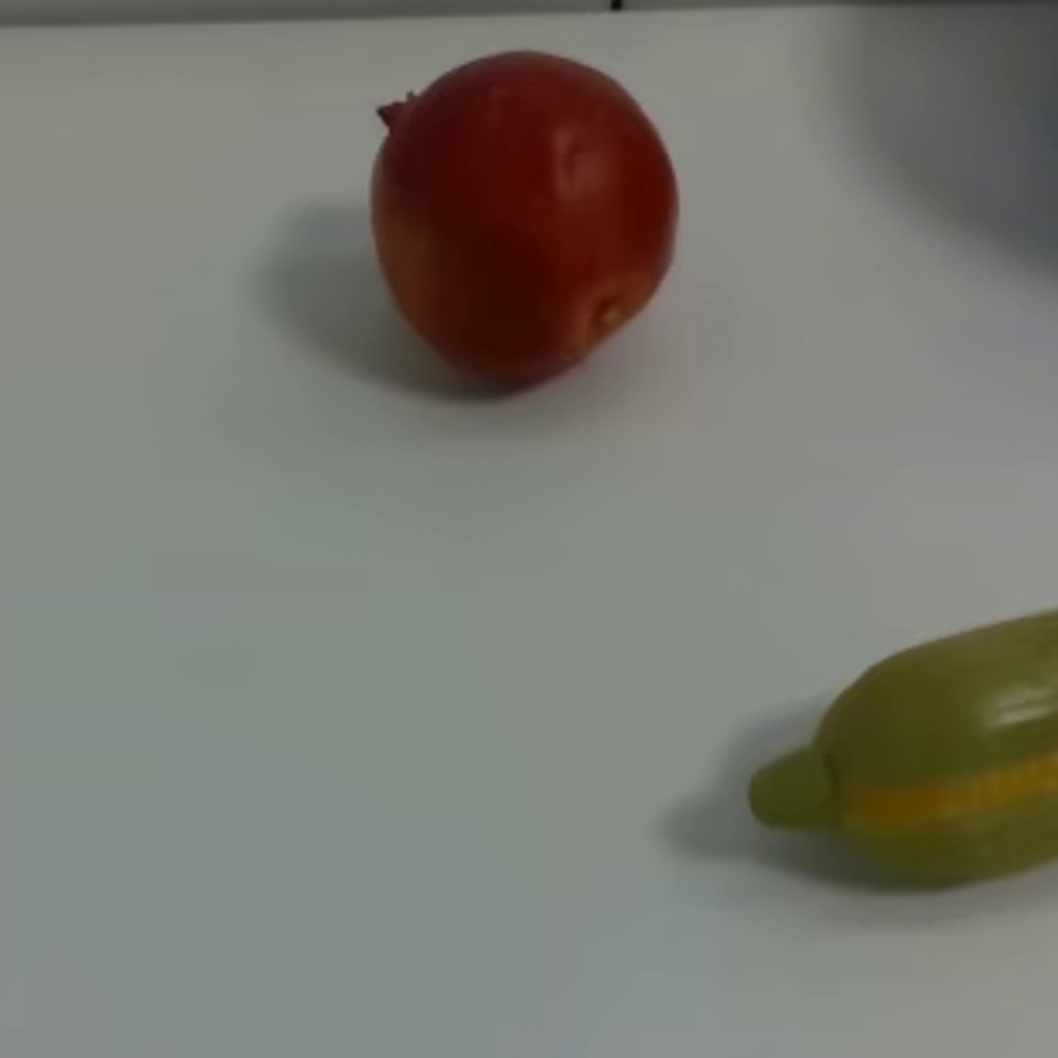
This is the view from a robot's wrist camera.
<question>To set a cup at the far right of the pair in the image, next to which object should it go, the corn cob or the pomegranate?</question>
<answer>the corn cob</answer>
<question>To grab the pomegranate from the side while staying clear of the corn cob, approach from its left or right side, camera's view?</question>
<answer>left</answer>
